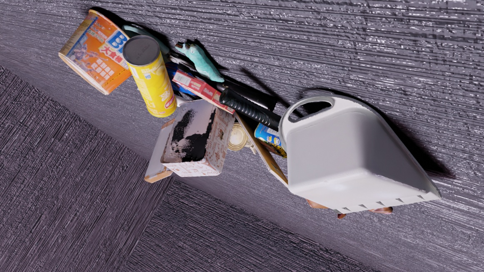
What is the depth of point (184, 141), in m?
0.90
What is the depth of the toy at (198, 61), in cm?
71.3
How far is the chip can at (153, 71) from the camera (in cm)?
80.4
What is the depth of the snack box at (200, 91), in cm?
80.0
